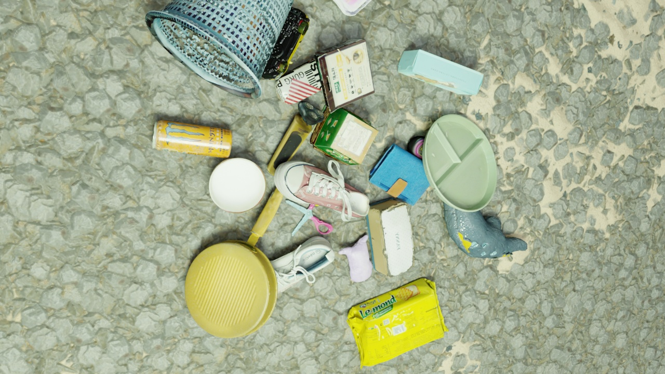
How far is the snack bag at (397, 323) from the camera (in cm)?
116.5
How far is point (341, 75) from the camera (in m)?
0.93
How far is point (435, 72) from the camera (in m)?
1.02
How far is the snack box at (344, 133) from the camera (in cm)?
99.9
